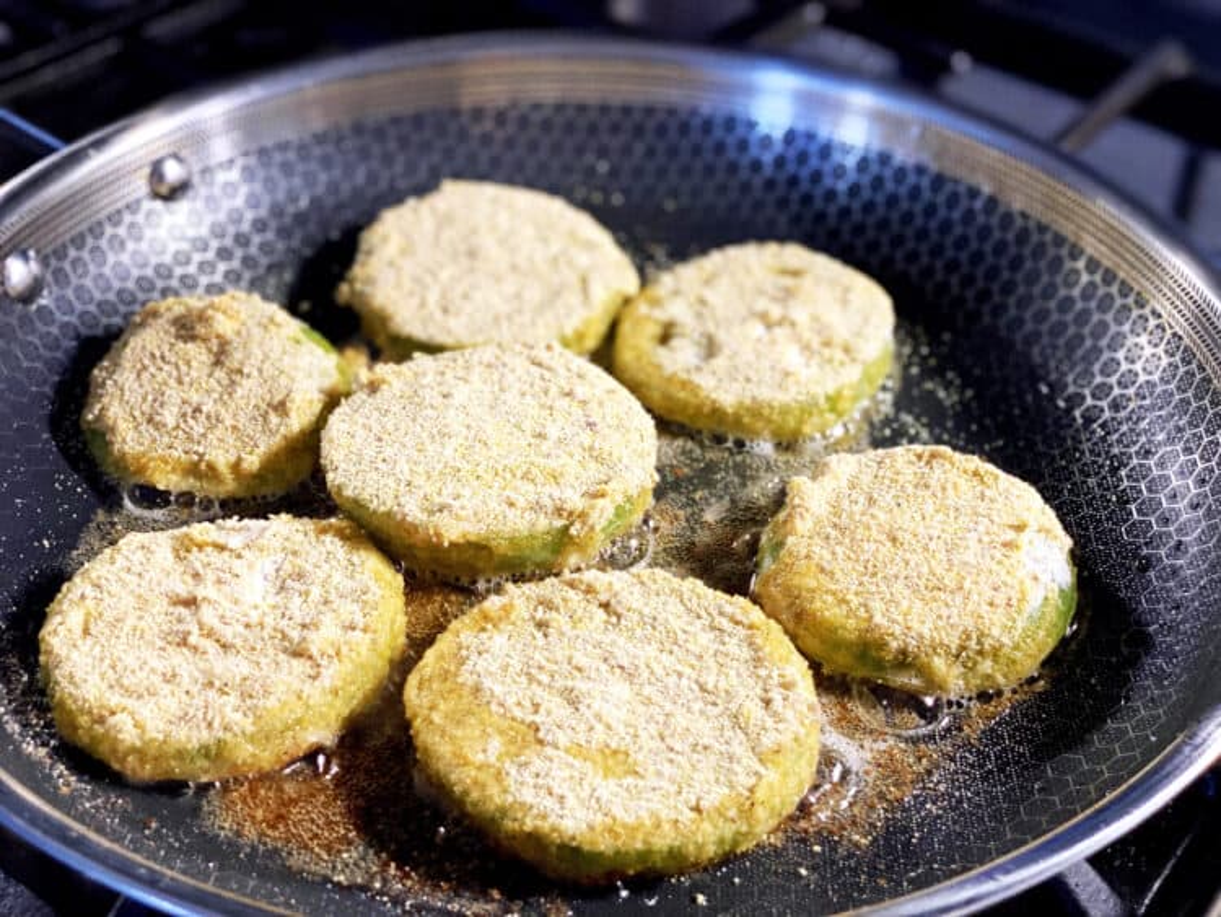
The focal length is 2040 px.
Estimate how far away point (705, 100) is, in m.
0.555
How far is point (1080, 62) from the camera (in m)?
0.590
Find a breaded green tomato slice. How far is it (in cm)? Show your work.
Position in the image: (616, 723)
Edge pixels: (407, 710), (818, 733)
Size in the image = sqrt((818 - 407)**2 + (733 - 710)**2) = 412 px
True size ~ 8.0 cm
Depth = focal length * true size / size in the image = 2040 * 8.0 / 412 = 39.6 cm
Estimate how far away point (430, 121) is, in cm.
55.3
